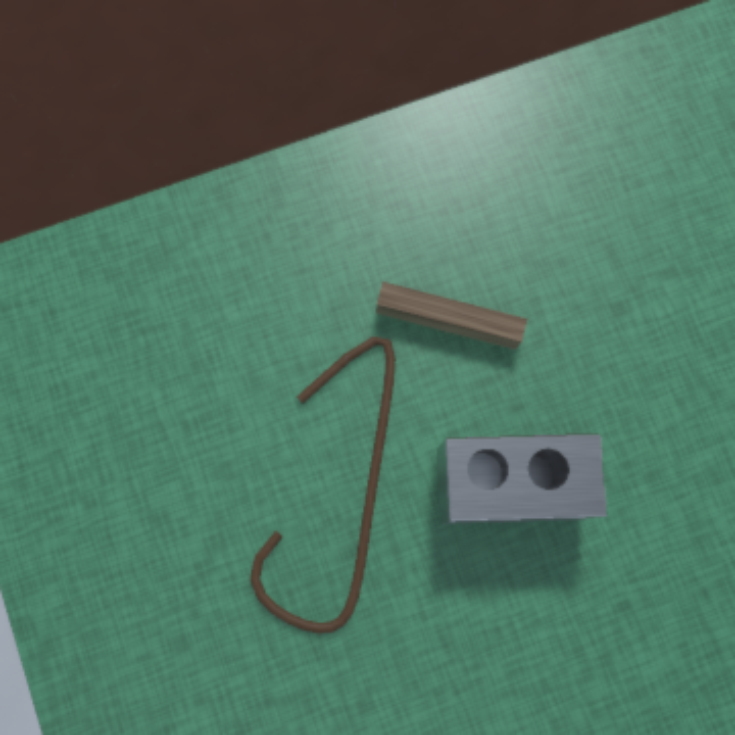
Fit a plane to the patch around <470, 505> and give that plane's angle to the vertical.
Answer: approximately 90°
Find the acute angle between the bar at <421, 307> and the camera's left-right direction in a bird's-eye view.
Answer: approximately 15°
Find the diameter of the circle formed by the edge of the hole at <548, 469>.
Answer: approximately 0.7 inches
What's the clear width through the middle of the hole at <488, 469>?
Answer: approximately 0.7 inches
